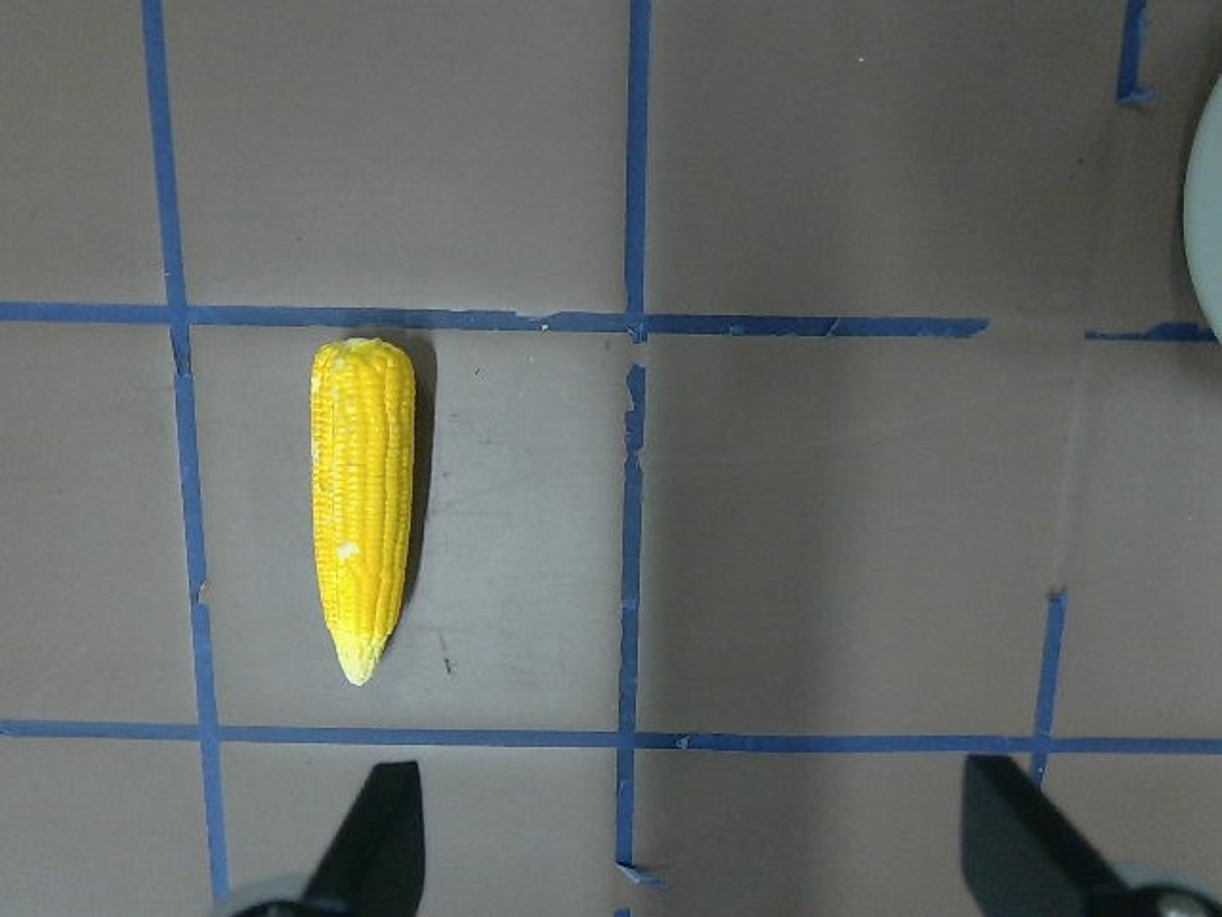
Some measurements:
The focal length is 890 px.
From the image, estimate how long the corn really is. Use centimeters. Format: JSON -> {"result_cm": 18.3}
Is the width of the corn above 2.4 cm? Format: JSON -> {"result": true}
How far from the camera would you say the corn is (centimeters)? Format: JSON -> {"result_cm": 42.3}
